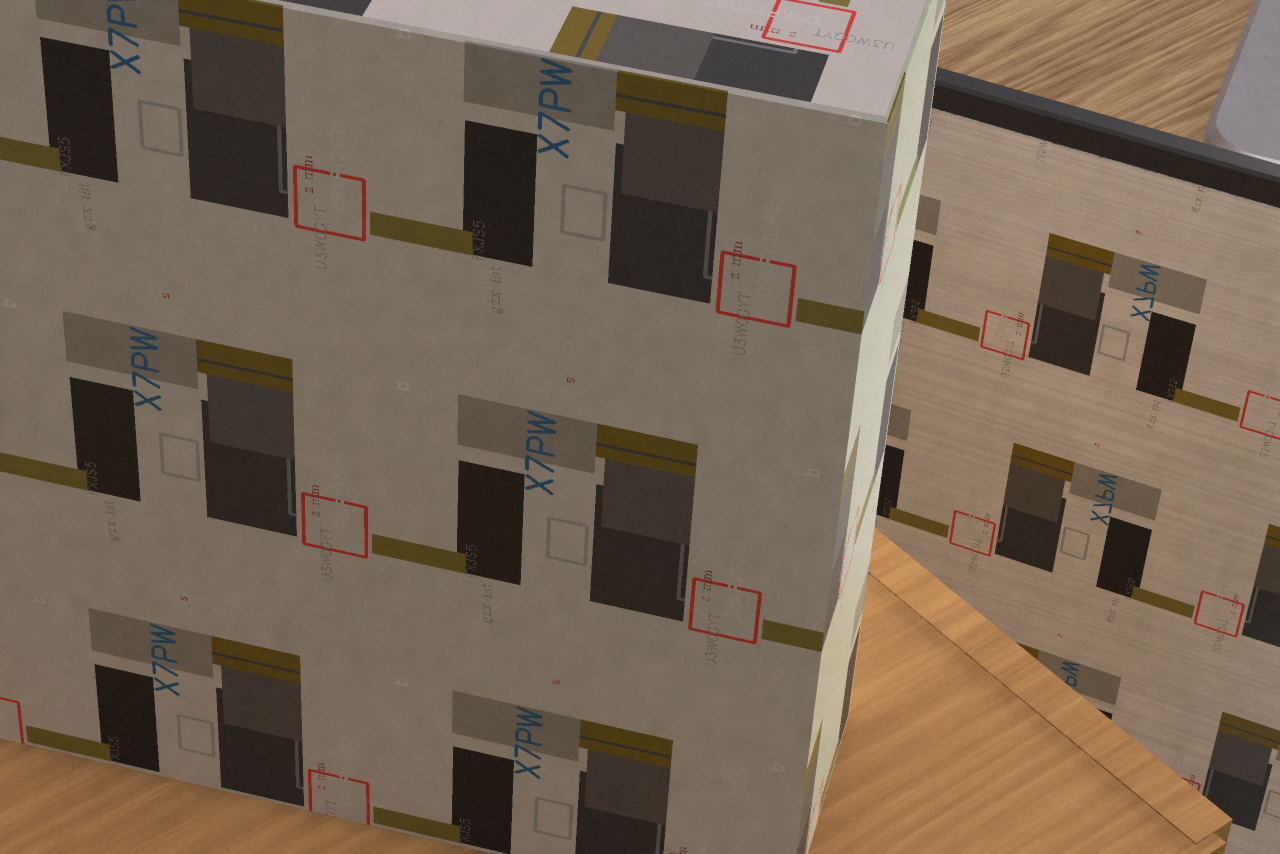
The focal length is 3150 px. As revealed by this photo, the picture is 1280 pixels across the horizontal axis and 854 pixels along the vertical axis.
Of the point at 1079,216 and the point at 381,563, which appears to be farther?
the point at 1079,216

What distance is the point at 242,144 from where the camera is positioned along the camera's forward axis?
55.9cm

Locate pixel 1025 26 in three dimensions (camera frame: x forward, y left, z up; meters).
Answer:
(3.196, -0.391, 0.406)

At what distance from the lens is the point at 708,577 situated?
59.6 cm

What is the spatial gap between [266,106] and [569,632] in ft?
0.414

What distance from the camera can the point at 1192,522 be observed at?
0.941 metres

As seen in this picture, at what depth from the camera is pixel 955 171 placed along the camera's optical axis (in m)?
0.900

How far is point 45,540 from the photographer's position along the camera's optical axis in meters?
0.637

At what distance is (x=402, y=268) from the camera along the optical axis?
1.861ft

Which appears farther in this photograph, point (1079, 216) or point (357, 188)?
point (1079, 216)

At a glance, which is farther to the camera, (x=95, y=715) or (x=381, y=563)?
(x=95, y=715)

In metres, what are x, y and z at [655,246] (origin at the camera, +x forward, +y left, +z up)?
(0.549, -0.003, 0.031)

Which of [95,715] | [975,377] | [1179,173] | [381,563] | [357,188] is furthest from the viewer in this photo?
[975,377]

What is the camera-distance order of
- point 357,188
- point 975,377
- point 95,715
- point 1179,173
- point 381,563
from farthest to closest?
point 975,377 > point 1179,173 > point 95,715 > point 381,563 > point 357,188

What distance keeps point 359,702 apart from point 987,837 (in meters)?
0.139

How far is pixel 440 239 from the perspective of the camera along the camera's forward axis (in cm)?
56.1

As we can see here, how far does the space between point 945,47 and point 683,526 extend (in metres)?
2.618

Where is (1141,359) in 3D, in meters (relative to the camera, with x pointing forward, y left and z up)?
(0.912, -0.145, 0.020)

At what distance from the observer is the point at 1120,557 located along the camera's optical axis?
0.960 meters

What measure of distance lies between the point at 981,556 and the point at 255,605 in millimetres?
396

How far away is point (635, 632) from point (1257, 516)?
0.368 m

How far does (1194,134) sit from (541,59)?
2.607 meters

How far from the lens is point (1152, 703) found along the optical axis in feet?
3.251
